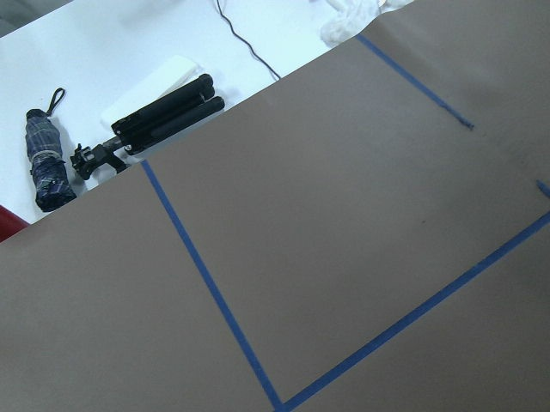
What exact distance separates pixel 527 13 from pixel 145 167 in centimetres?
63.9

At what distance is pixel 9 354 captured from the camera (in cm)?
49.3

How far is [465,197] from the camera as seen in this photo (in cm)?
50.1

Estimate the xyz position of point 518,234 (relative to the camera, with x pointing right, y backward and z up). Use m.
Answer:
(0.286, -0.470, -0.031)

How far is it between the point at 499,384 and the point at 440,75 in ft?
1.39

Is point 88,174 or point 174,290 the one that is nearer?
point 174,290

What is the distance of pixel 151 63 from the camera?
2.785ft

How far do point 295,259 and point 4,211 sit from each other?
1.437 ft

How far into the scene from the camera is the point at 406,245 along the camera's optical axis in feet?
1.59

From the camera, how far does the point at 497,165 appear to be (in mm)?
514

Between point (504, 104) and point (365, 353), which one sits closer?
point (365, 353)

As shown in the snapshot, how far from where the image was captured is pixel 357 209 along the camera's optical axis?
20.29 inches

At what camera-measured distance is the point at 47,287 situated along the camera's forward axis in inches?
20.78

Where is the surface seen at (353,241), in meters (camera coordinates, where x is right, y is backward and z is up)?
(0.097, -0.496, -0.041)

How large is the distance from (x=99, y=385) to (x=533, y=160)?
0.60m

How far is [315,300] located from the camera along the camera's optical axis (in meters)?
0.47

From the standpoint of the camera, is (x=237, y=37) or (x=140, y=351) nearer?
(x=140, y=351)
